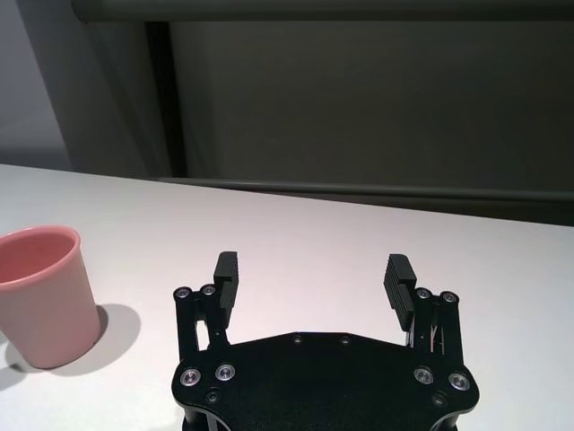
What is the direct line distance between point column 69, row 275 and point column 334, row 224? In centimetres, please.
Roughly 27.2 centimetres
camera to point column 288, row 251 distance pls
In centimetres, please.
Roughly 37.0 centimetres
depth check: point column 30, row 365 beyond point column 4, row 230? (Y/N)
N
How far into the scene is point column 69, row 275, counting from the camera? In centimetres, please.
Roughly 22.7 centimetres
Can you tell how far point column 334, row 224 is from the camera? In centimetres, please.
Roughly 41.4 centimetres
